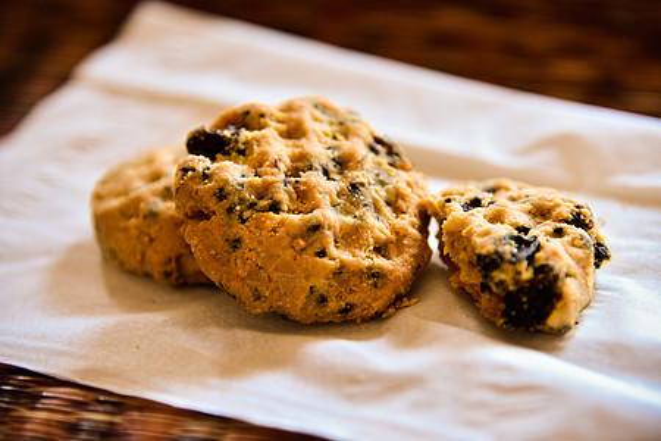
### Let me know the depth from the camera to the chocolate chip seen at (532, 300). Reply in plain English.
23.2 cm from the camera.

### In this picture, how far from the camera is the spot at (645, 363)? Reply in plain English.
The camera is 23.5 cm from the spot at (645, 363).

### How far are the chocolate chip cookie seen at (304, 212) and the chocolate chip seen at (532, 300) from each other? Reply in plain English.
I get 5.8 cm.

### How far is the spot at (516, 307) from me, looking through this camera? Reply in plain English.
About 23.4 cm from the camera.

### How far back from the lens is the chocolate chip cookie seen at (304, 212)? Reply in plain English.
Estimated at 24.5 cm.

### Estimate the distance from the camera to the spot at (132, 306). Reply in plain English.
26.7 cm, roughly.

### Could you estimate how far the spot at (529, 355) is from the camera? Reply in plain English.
Somewhere near 23.3 cm.

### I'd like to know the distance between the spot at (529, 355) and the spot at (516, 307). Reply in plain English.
I'd say 1.1 cm.

